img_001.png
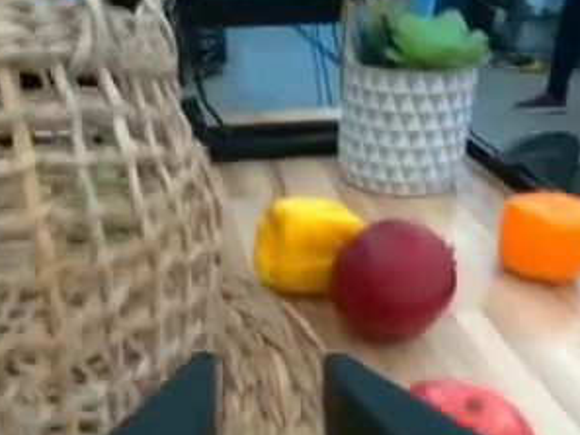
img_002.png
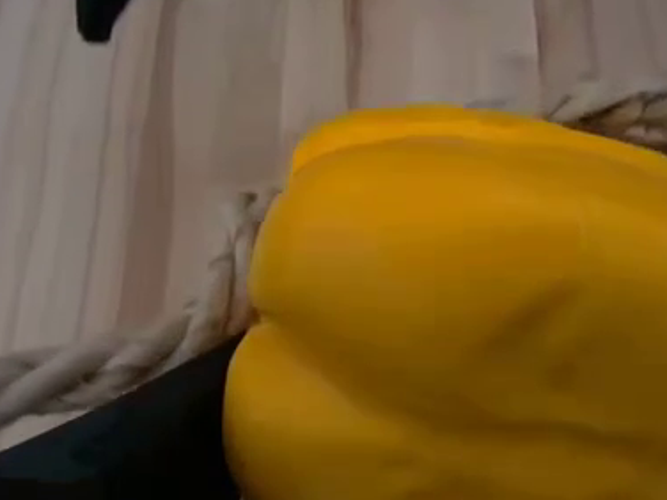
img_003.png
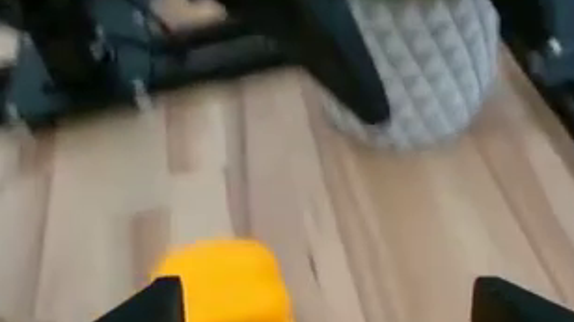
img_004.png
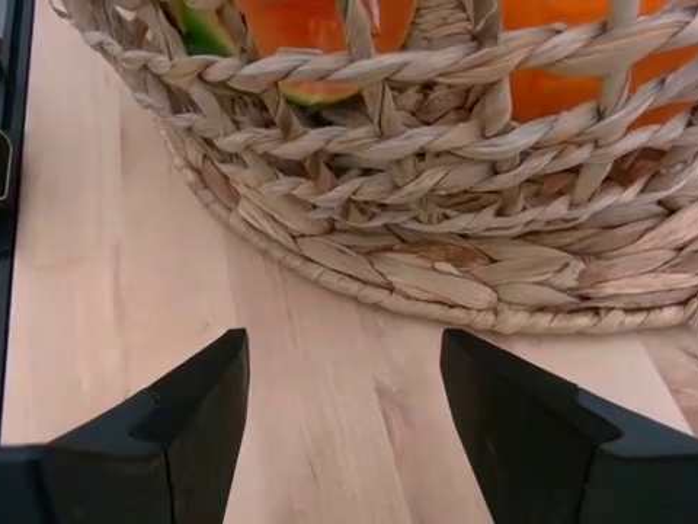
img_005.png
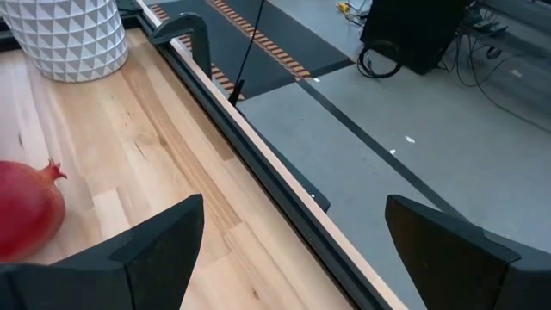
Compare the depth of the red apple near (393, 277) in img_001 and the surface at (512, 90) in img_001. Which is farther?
Looks like the surface at (512, 90) in img_001.

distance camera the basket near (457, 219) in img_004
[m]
Close to 0.150 meters.

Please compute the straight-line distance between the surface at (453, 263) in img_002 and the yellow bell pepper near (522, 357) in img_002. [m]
It comes to 0.013 meters.

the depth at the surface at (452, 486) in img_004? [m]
0.153 meters from the camera.

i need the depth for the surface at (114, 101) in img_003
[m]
0.516 meters.

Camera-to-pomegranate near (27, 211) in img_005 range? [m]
Estimated at 0.209 meters.

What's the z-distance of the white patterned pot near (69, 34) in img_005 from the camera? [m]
About 0.347 meters.

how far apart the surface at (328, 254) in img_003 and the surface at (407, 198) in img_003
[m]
Straight line: 0.070 meters.

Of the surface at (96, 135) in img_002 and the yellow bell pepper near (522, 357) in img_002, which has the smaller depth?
The closer one is the yellow bell pepper near (522, 357) in img_002.

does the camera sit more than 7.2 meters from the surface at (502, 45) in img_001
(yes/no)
No.

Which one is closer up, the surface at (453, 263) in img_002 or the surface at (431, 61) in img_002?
The surface at (453, 263) in img_002, by the look of it.

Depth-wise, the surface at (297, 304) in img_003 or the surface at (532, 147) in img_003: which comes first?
The surface at (297, 304) in img_003 is the nearer one.

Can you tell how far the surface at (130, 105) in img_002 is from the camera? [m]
I'd say 0.422 meters.

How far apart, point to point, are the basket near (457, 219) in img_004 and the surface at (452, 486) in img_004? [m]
Roughly 0.085 meters.

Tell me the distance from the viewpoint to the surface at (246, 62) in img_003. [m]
0.530 meters, roughly.

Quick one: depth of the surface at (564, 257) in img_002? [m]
The camera is 0.057 meters from the surface at (564, 257) in img_002.

